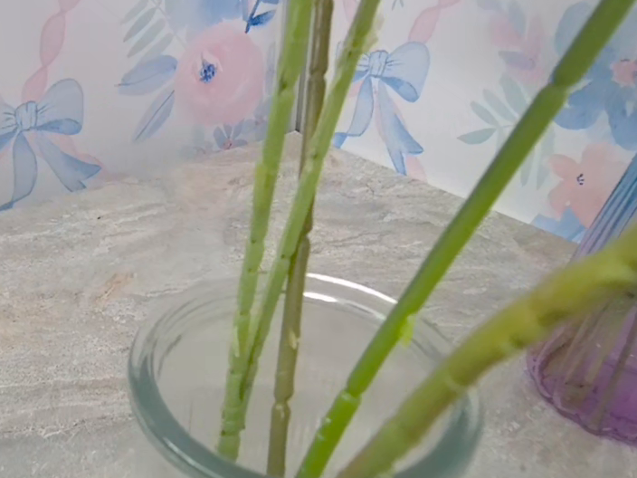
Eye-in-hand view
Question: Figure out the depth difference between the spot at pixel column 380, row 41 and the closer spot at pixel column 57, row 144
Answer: From the viewpoint, the spot at pixel column 380, row 41 is farther than the spot at pixel column 57, row 144 by approximately 12.7 centimetres.

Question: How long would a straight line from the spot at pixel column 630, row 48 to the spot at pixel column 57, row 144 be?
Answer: distance from the spot at pixel column 630, row 48 to the spot at pixel column 57, row 144 is roughly 56.6 centimetres

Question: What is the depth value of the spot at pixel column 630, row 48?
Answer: From where the picture was taken, the spot at pixel column 630, row 48 is about 63.3 centimetres away.

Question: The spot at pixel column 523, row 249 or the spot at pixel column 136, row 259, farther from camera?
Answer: Between the spot at pixel column 136, row 259 and the spot at pixel column 523, row 249, the one that lies farther from the camera is the spot at pixel column 523, row 249.

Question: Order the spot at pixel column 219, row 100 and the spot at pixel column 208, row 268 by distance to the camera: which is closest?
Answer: Looking at the spot at pixel column 219, row 100 and the spot at pixel column 208, row 268, what sits nearer the lens is the spot at pixel column 208, row 268.

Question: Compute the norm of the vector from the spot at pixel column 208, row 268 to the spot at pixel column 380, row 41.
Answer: The estimated distance from the spot at pixel column 380, row 41 to the spot at pixel column 208, row 268 is 39.7 centimetres.

